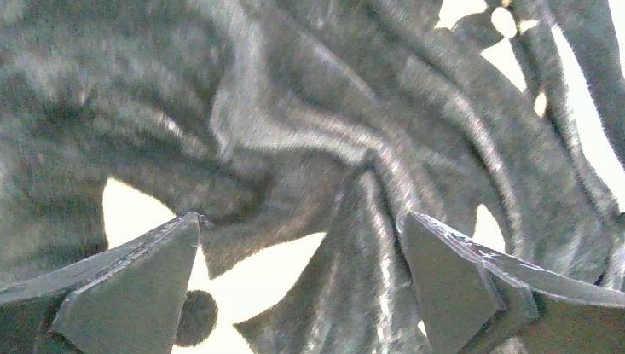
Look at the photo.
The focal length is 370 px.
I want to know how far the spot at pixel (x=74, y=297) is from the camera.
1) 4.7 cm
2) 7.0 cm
2) 7.0 cm
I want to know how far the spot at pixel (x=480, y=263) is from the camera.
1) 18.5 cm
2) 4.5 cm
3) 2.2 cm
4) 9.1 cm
4) 9.1 cm
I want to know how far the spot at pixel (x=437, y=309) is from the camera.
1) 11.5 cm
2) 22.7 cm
1) 11.5 cm
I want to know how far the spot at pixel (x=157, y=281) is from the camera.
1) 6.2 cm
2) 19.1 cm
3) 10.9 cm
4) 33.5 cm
3) 10.9 cm
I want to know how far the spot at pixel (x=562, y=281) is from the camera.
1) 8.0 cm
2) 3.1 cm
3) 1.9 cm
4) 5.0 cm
1) 8.0 cm
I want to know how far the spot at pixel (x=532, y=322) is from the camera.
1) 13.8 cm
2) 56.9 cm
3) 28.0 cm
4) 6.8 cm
4) 6.8 cm
